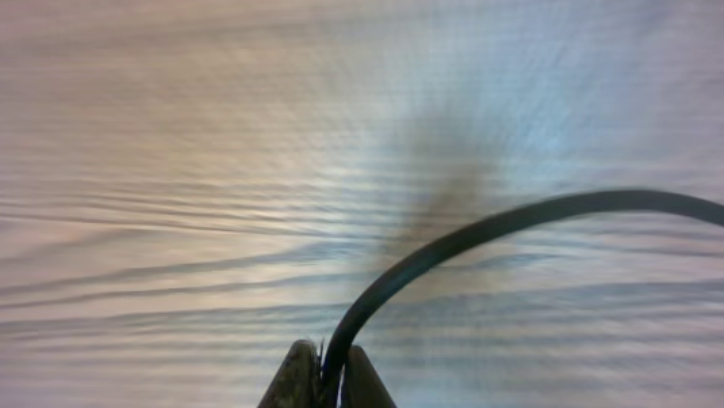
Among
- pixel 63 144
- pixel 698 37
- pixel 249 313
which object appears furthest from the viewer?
pixel 63 144

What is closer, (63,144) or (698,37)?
(698,37)

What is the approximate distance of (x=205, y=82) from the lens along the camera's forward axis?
0.702 ft

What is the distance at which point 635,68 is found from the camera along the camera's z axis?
0.176 m

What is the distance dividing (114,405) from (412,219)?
18.6 centimetres

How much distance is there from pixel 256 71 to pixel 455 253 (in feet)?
0.411

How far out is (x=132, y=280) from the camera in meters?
0.223

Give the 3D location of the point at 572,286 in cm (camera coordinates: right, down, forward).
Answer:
(8.5, 3.3, 18.2)

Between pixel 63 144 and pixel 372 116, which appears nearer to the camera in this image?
pixel 372 116

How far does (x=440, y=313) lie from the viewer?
0.192 meters

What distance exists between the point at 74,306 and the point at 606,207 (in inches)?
10.43

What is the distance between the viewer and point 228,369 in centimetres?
21.2

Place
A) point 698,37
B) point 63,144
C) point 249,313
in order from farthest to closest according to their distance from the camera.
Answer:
point 63,144
point 249,313
point 698,37

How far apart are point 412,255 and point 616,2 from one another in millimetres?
129

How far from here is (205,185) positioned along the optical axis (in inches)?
8.43

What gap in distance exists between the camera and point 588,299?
18.0 centimetres

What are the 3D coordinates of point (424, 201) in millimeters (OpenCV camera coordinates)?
(27, -1, 193)

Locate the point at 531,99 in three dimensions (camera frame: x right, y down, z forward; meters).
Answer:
(0.069, -0.043, 0.184)

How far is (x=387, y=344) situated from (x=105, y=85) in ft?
0.644

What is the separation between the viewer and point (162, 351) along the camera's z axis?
220 millimetres

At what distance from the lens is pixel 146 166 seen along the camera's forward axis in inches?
8.70

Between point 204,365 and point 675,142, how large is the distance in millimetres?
228
